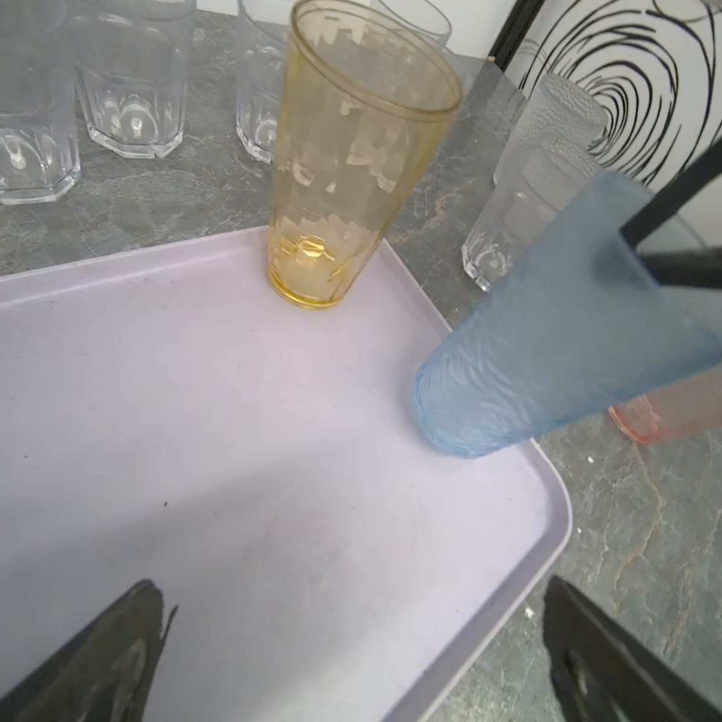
1. Teleop check — nudging the hand 1.7 in forward, would it still be short of the tray at 50,434?
yep
2. How big is the sideways gap from the hand to the tray at 50,434, and which way? Measure in inches. Round it. Just the number. Use signs: + is right.
-6
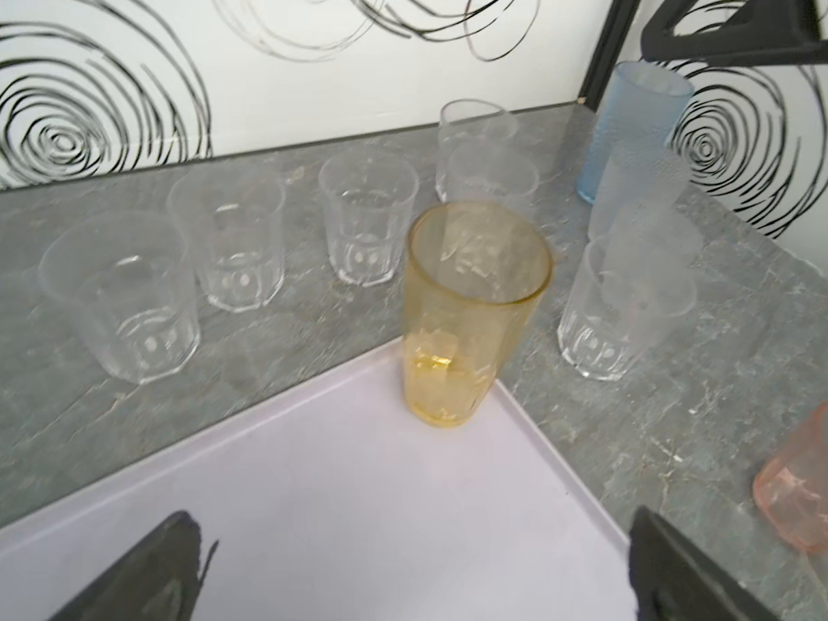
3. Teleop check — nudging the hand 6.5 in forward, would it still be short of the tray at 417,548?
nope
